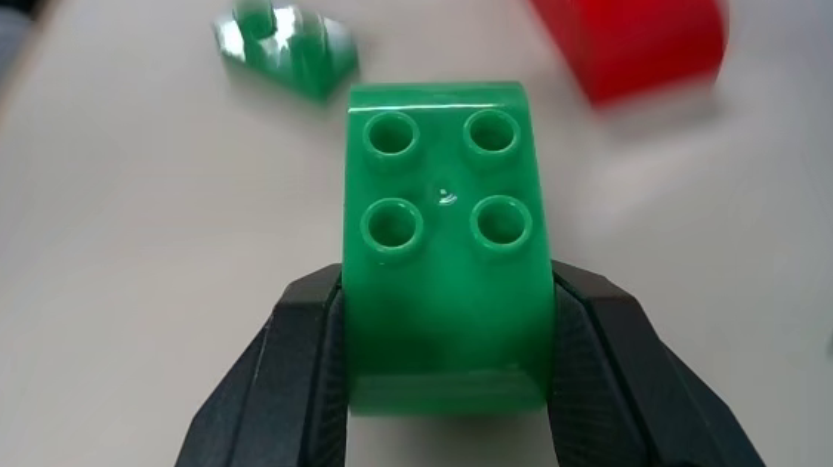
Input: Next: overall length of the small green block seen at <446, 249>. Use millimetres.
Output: 54 millimetres
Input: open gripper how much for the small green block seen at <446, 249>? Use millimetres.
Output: 30 millimetres
